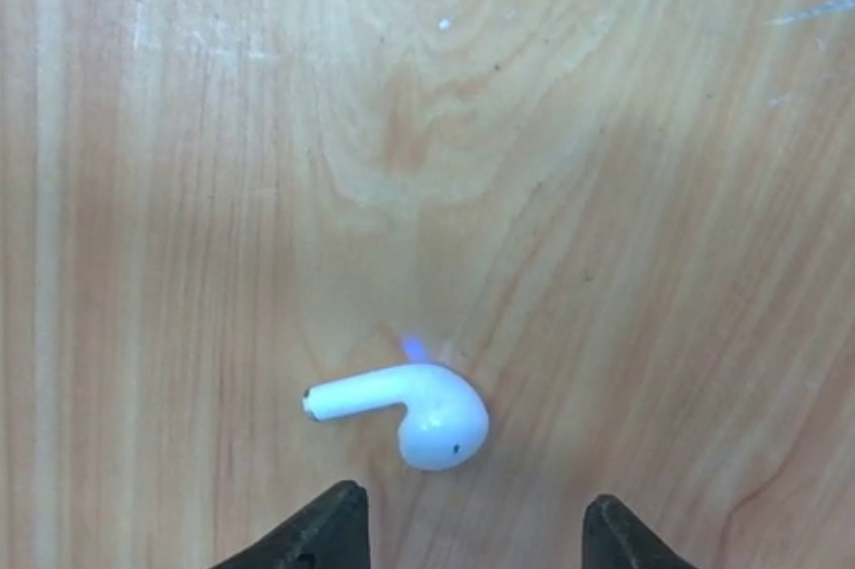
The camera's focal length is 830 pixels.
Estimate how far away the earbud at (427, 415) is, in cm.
14.7
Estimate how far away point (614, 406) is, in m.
0.147
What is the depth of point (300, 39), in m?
0.120
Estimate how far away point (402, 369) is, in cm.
14.4
